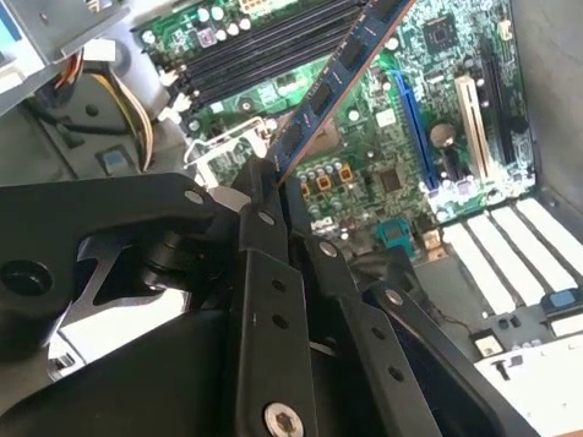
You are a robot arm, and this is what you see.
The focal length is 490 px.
Q1. Which has the larger distance to the camera, the spot at x=15, y=388 or the green motherboard at x=437, y=69?
A1. the green motherboard at x=437, y=69

Q2. How distant is the spot at x=17, y=377 from the ram at x=357, y=60? [mm]
A2. approximately 116 mm

Q3. am i right that the ram at x=357, y=60 is further from camera than the spot at x=17, y=377
Write 1 for yes and 0 for no.
A3. 1

Q4. At what distance from the camera does the spot at x=176, y=65 appear? [mm]
A4. approximately 338 mm

Q5. What distance separates the spot at x=423, y=31 from the camera? [mm]
A5. approximately 345 mm

Q6. I want the one farther from the camera, the spot at x=245, y=261 or the spot at x=82, y=109.
A6. the spot at x=82, y=109

Q7. Give me the depth of the spot at x=336, y=99. [mm]
A7. approximately 142 mm

